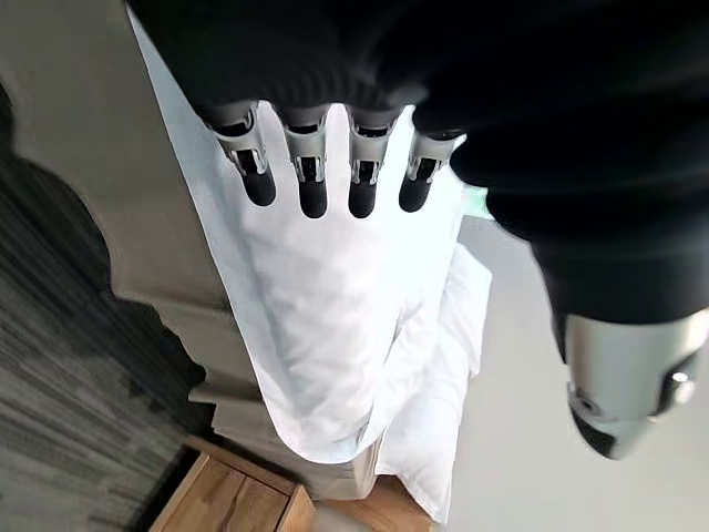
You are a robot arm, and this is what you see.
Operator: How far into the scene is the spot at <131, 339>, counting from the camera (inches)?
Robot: 30.1 in
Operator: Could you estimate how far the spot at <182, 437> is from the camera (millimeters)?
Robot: 1038 mm
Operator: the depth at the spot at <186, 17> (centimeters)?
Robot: 6.1 cm
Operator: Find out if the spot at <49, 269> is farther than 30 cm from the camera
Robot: yes
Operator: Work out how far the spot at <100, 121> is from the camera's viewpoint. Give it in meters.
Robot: 0.261 m
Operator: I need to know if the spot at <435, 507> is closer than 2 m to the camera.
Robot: yes
